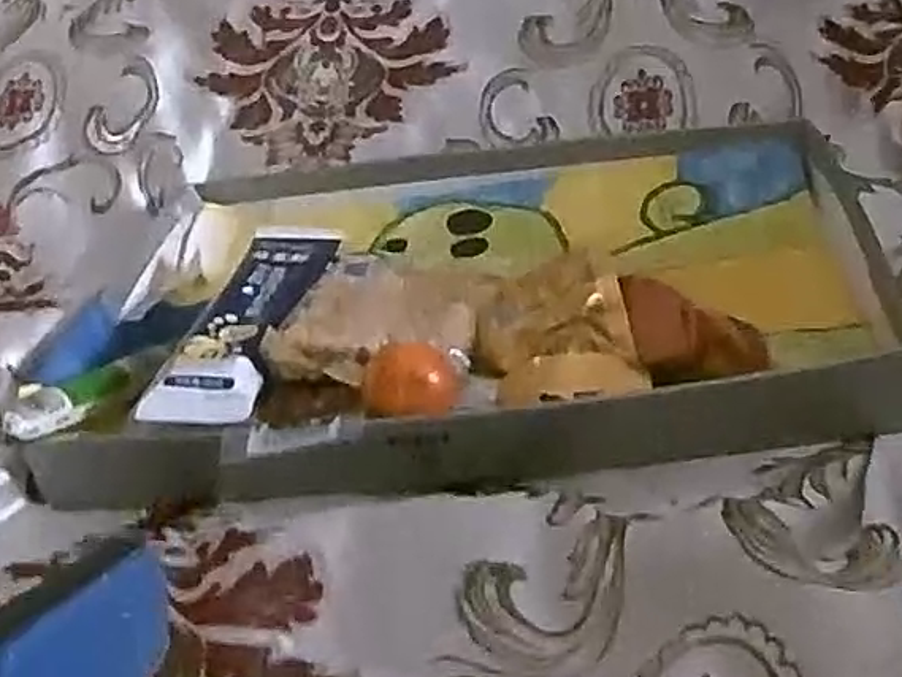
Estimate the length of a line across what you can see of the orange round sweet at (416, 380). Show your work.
Real span ≈ 3.7 cm
Opposite edges: (363, 380), (463, 380)
Span in the image = 463 − 363 = 100 px
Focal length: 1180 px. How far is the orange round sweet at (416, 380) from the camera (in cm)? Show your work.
Depth = focal length × real span ÷ span in the image = 1180 × 3.7 ÷ 100 = 43.7 cm
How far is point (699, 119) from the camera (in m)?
0.68
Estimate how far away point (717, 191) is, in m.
0.61
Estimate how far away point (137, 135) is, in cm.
67.4
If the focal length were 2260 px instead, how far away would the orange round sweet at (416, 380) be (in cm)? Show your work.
Depth = focal length × real span ÷ span in the image = 2260 × 3.7 ÷ 100 = 83.6 cm
